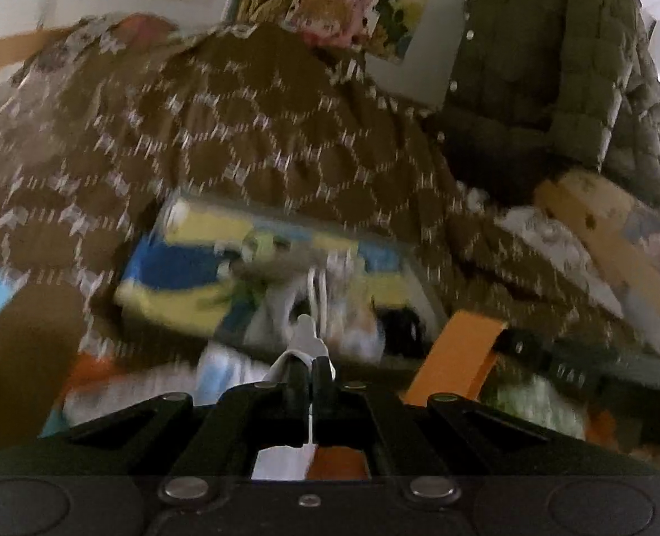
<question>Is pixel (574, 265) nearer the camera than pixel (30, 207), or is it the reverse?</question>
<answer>pixel (30, 207)</answer>
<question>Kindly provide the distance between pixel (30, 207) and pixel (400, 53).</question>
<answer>1.130 m</answer>
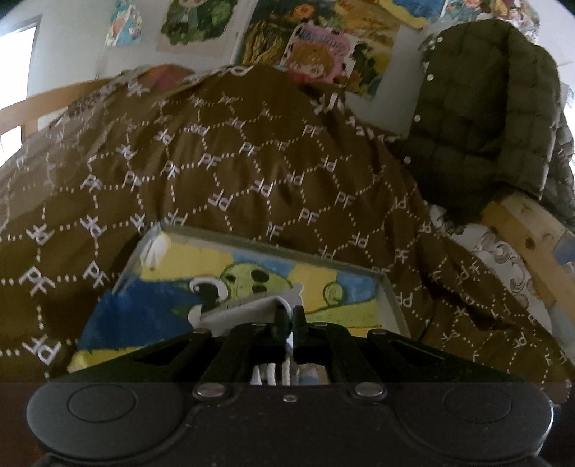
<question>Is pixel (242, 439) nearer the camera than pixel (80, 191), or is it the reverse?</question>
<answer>pixel (242, 439)</answer>
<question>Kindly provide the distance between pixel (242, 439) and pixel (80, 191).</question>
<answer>0.374 m</answer>
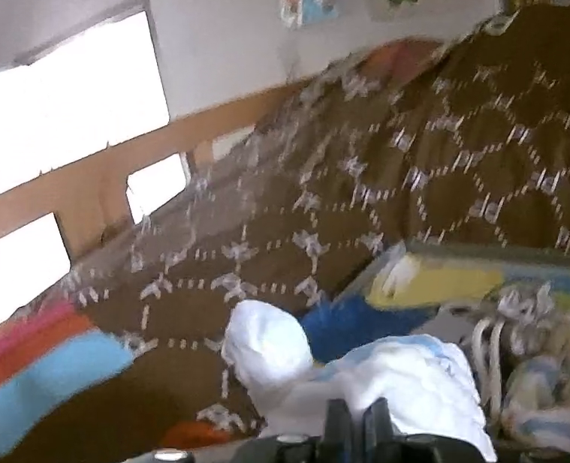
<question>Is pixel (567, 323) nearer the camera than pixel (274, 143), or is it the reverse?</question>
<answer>pixel (567, 323)</answer>
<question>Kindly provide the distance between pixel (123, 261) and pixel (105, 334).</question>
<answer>0.119 m</answer>
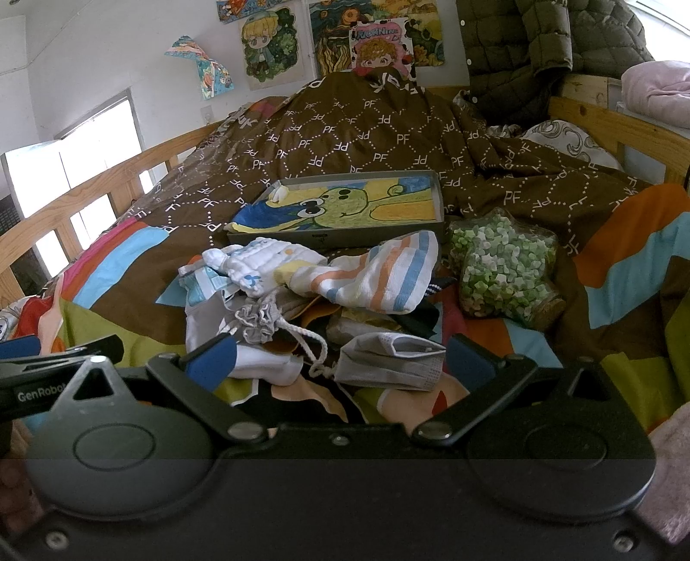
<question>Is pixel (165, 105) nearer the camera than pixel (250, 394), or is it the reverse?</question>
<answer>pixel (250, 394)</answer>
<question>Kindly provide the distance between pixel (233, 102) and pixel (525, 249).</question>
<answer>1.426 m</answer>
